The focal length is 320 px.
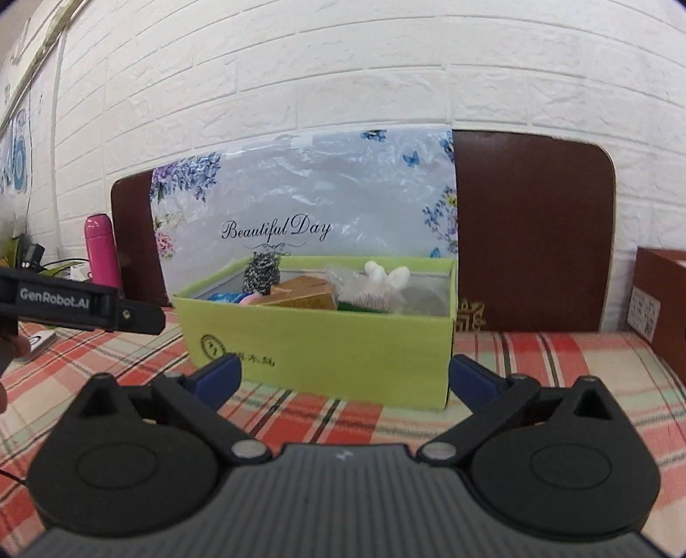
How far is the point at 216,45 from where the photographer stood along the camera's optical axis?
40.2 centimetres

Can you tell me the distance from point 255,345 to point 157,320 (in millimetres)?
122

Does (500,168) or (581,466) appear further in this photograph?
(500,168)

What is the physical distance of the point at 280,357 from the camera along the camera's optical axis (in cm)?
28.7

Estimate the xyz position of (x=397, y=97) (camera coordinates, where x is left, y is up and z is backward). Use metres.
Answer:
(-0.069, 0.229, -0.360)

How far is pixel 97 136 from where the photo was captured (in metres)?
0.539

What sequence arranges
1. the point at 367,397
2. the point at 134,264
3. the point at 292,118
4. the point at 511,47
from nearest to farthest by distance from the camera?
the point at 367,397, the point at 511,47, the point at 292,118, the point at 134,264

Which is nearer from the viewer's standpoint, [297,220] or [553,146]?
[553,146]

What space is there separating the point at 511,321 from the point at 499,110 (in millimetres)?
266

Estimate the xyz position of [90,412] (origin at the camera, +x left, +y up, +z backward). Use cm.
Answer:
(6.8, -3.6, -6.1)

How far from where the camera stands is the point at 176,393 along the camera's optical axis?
0.076 metres

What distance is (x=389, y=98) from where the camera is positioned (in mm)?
364

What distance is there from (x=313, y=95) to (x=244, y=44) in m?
0.163

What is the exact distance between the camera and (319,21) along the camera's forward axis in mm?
351

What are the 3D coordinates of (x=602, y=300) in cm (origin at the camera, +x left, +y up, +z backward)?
(-33.6, -2.8, -32.1)

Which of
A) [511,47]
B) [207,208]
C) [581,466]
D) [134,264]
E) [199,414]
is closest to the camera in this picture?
[581,466]

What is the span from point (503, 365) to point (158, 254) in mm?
567

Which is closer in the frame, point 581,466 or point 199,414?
point 581,466

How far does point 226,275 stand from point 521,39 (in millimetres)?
500

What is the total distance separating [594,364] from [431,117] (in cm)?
34.5

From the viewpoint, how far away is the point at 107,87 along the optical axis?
49.4cm

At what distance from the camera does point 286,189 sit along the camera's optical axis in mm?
412

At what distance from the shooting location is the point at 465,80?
0.328 meters
